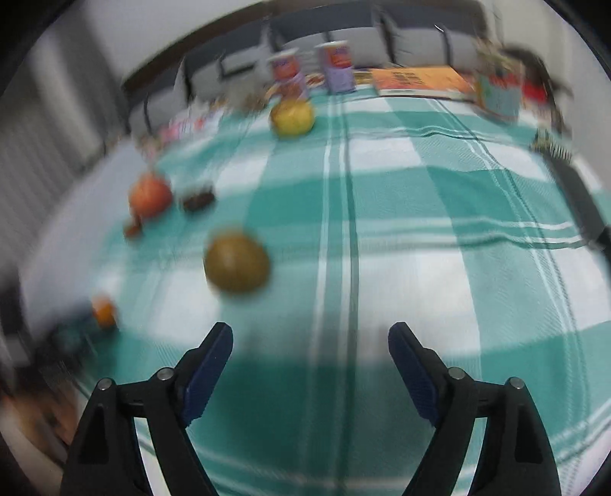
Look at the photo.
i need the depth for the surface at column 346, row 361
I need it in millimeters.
Approximately 126 mm.
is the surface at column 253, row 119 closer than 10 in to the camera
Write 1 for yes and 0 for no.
0
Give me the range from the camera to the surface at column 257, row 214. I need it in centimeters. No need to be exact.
22 cm from the camera.
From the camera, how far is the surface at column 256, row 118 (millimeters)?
The surface at column 256, row 118 sits about 403 mm away.
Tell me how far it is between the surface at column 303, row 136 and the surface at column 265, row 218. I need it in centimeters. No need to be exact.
About 16 cm, straight-line.
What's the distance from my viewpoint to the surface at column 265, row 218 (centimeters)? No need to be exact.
I'd estimate 21 cm.
